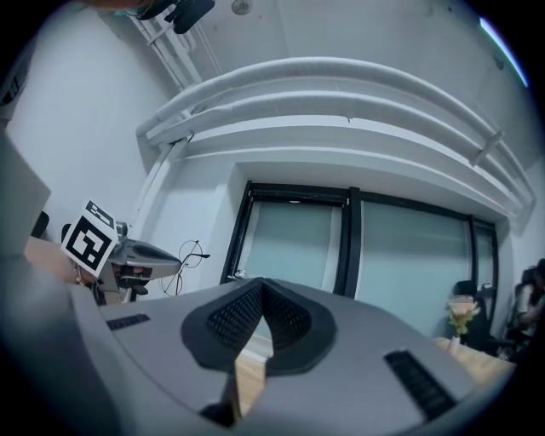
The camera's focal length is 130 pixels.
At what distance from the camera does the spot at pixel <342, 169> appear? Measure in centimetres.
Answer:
roughly 77.4 centimeters
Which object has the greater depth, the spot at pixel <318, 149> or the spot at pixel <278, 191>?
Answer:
the spot at pixel <278, 191>
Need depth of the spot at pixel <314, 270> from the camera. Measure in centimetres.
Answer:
roughly 89.4 centimeters
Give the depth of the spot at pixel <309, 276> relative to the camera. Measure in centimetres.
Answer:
roughly 88.8 centimeters
